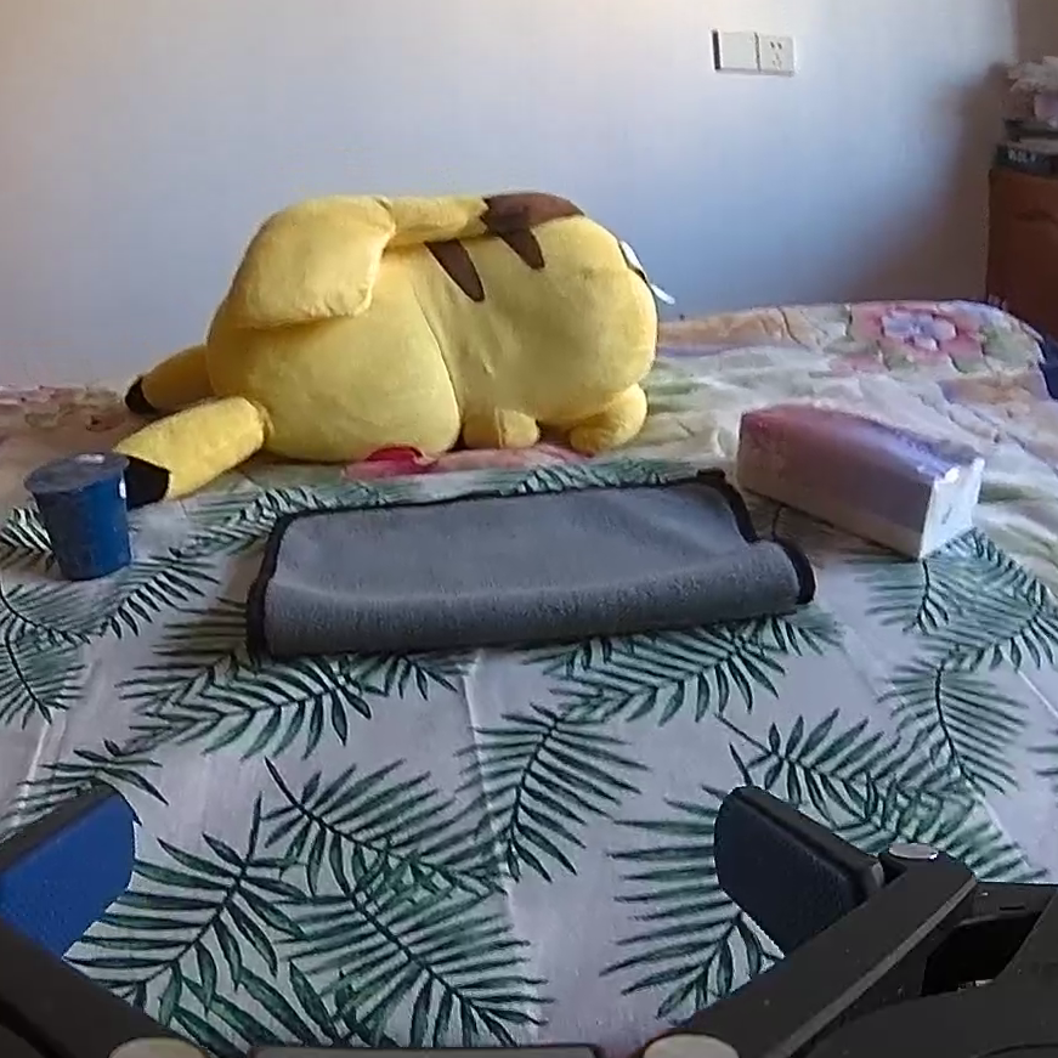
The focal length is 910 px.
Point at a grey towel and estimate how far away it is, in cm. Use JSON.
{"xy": [600, 559], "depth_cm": 50.5}
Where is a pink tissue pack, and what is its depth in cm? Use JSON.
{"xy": [883, 482], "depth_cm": 50.8}
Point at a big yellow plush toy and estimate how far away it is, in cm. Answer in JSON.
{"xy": [371, 323], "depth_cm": 69.7}
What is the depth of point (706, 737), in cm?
37.6
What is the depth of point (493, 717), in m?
0.398
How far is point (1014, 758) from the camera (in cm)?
33.6
